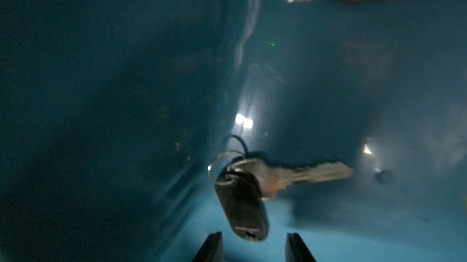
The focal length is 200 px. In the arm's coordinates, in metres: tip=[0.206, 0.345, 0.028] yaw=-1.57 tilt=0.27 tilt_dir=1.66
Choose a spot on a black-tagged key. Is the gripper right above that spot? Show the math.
Black-tagged key: at (242, 206)
Going straight down, the gripper lands at: (264, 228)
Error right in the image ≈ -0.011 m
Error up in the image ≈ 0.013 m
Image right, in the arm's axes = (cos(yaw), sin(yaw)) = (cos(-1.57), sin(-1.57)) = (0.001, -1.000)
Image up, in the arm's axes = (-sin(yaw), cos(yaw)) = (1.000, 0.001)
Move = error right × image right + error up × image up = -0.011 × (0.001, -1.000) + 0.013 × (1.000, 0.001) = (0.013, 0.011) m
New position = tip + move = (0.206, 0.345) + (0.013, 0.011) = (0.219, 0.356) m
Length of the move = √(0.013² + 0.011²) = 0.017 m
Lined up (within 0.02 m)? 0.017 < 0.02, so yes
